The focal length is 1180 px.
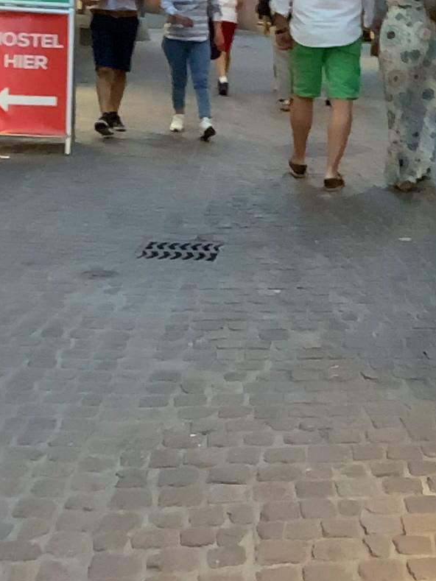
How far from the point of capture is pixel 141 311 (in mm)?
4525

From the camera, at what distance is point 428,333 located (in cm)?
422

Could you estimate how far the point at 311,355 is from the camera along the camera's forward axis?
4.03 metres

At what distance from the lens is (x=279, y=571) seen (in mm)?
2627

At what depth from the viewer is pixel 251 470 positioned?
10.3 feet
